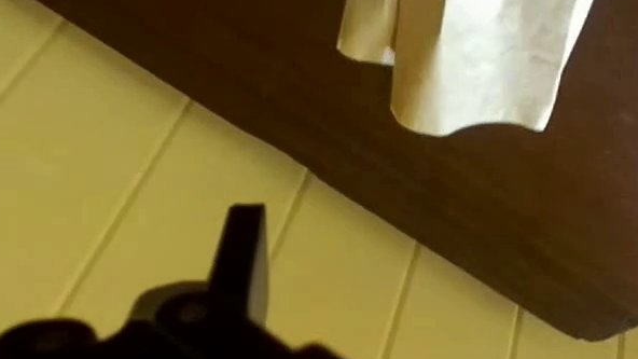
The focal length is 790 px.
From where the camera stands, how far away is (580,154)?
387 millimetres

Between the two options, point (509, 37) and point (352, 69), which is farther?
point (352, 69)

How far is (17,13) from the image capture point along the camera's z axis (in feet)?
1.387

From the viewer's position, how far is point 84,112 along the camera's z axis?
0.419 m

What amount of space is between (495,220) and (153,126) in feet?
0.648

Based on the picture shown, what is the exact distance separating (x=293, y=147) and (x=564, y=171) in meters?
0.148

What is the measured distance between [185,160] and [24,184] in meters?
0.085

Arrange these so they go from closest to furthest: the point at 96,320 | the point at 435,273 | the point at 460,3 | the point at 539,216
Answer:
the point at 460,3
the point at 96,320
the point at 539,216
the point at 435,273

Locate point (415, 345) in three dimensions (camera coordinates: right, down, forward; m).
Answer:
(0.056, 0.096, 0.467)

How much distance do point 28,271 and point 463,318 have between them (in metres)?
0.257

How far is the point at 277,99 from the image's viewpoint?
424 millimetres

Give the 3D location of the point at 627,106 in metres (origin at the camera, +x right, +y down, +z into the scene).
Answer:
(0.140, -0.033, 0.356)

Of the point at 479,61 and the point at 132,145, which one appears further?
the point at 132,145

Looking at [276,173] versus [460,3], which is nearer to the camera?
[460,3]

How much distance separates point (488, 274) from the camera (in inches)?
19.18

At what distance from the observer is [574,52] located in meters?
0.343

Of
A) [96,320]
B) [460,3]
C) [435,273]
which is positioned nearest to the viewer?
[460,3]

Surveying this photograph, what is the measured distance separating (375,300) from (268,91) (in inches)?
5.48

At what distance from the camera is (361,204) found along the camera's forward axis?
0.474 meters

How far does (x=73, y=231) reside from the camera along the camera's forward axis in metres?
0.393

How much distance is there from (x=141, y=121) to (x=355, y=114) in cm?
11.7

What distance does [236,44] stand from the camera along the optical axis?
402 millimetres

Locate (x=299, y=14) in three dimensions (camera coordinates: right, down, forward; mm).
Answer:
(-10, -79, 374)
